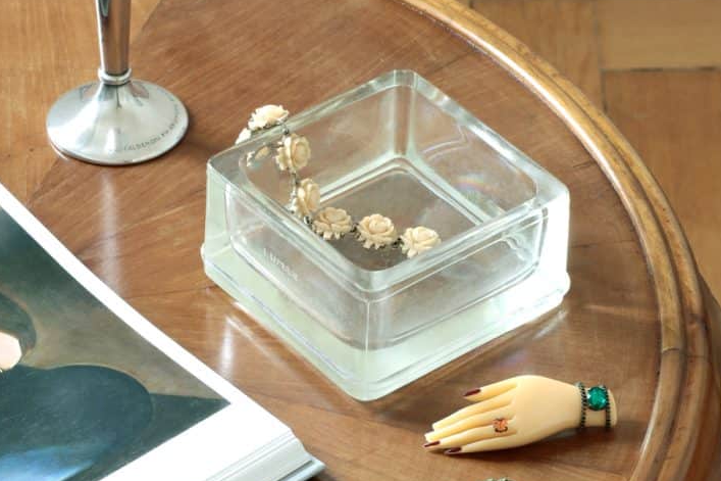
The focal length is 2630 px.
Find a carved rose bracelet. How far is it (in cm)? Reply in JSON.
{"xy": [312, 195], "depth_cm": 109.6}
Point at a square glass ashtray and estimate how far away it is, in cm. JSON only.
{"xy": [387, 285], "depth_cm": 103.0}
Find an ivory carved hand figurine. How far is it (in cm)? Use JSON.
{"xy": [521, 414], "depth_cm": 102.4}
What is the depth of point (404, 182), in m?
1.13
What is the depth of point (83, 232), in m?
1.12
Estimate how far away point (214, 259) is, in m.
1.09
